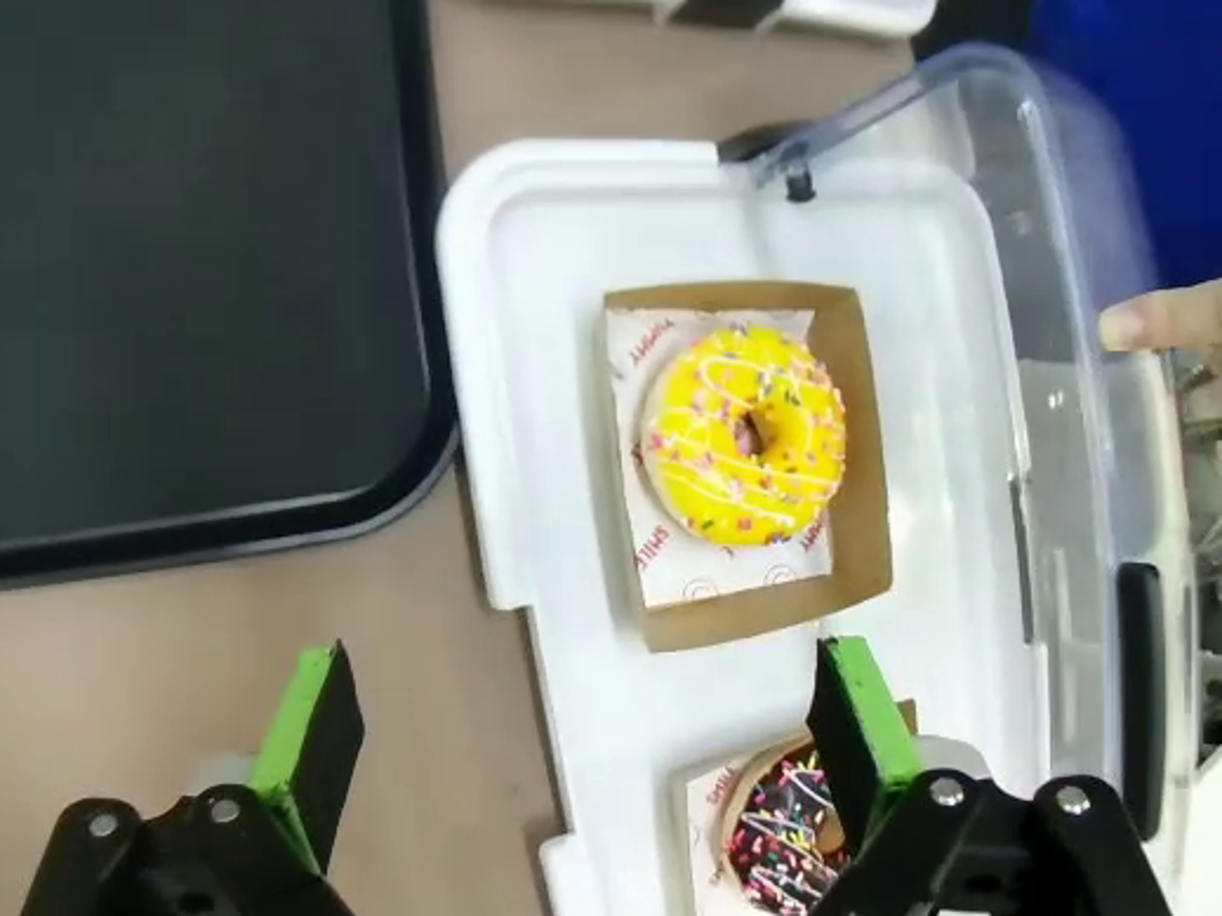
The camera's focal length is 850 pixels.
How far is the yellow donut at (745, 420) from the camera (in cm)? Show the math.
Real size ~ 9.2 cm
Edges: (744, 326), (744, 545)
Size in pixels = 545 - 326 = 219 px
Distance = focal length * real size / size in pixels = 850 * 9.2 / 219 = 35.7 cm
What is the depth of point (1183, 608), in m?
0.233
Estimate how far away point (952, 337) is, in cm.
45.2
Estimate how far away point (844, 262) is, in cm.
42.4
